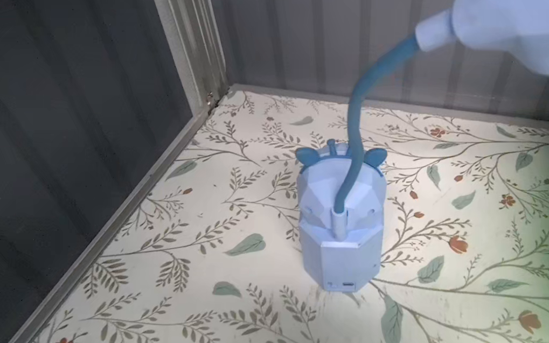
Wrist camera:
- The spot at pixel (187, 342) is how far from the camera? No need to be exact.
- ~26 cm
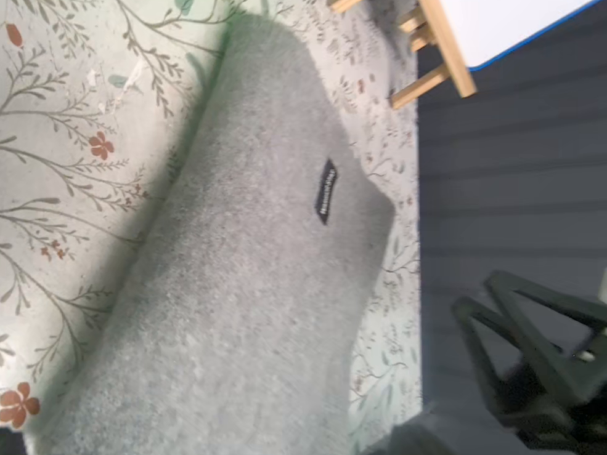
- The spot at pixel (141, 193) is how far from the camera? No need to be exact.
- ~22 cm
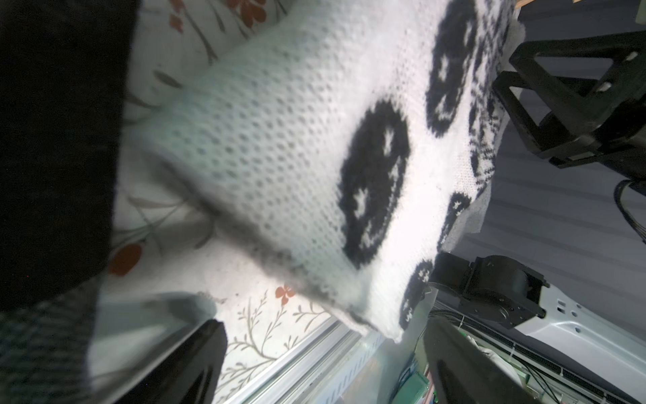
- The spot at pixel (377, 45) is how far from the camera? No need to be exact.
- ~7 cm
